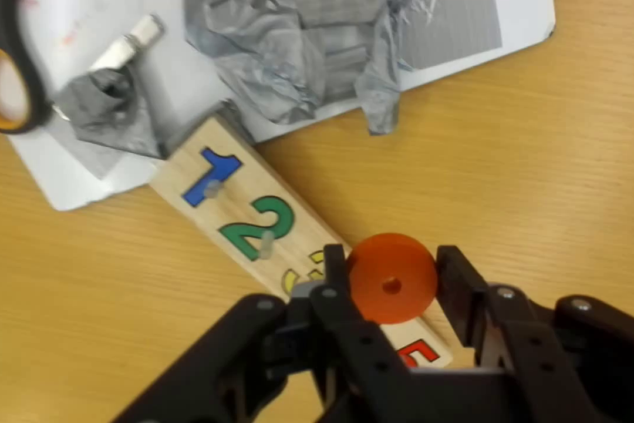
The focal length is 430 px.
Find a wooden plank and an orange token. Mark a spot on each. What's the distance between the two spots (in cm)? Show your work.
Wooden plank: pixel (216, 181), depth ≈ 23.0 cm
Orange token: pixel (391, 262), depth ≈ 16.1 cm
Difference in the image plane ≈ 8.8 cm
Depth difference = 23.0 - 16.1 = 6.9 cm
Distance = √(difference in the image plane² + depth difference²) = √(8.8² + 6.9²) = 11.2 cm
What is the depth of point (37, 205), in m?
0.273
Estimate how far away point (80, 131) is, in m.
0.235
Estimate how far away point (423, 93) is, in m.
0.234
